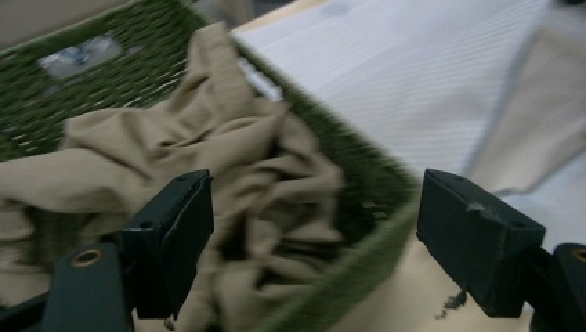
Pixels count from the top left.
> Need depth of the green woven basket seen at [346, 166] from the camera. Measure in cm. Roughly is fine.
23 cm
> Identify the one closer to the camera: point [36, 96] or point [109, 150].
point [109, 150]
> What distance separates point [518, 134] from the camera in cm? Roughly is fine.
30 cm
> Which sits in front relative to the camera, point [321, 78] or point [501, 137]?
point [501, 137]
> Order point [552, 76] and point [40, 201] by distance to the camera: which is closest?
point [40, 201]
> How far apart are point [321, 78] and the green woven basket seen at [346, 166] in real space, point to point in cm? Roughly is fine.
19 cm
